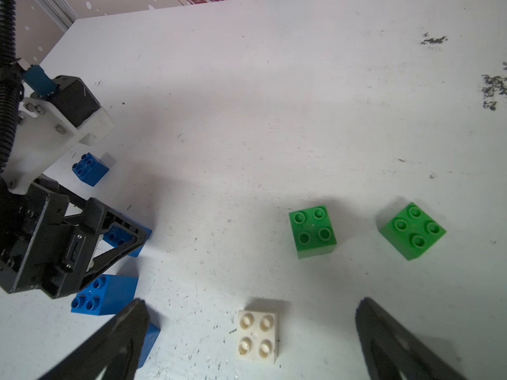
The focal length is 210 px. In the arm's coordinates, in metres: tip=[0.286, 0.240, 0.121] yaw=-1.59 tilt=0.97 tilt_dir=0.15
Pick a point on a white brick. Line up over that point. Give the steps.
White brick: pixel (257, 335)
Where the gripper would land: (283, 308)
Gap right in the image ≈ -0.020 m
Gap up in the image ≈ -0.018 m
Image right, in the arm's axes = (cos(yaw), sin(yaw)) = (cos(-1.59), sin(-1.59)) = (-0.019, -1.000)
Image up, in the arm's axes = (-sin(yaw), cos(yaw)) = (1.000, -0.019)
Move = gap right · image right + gap up · image up = -0.020 · (-0.019, -1.000) + (-0.018) · (1.000, -0.019) = (-0.018, 0.020) m
New position = tip + move = (0.286, 0.240) + (-0.018, 0.020) = (0.268, 0.260) m
Length of the move = √((-0.018)² + 0.020²) = 0.027 m
Already lined up (within 0.02 m)? 0.027 ≥ 0.02, so no
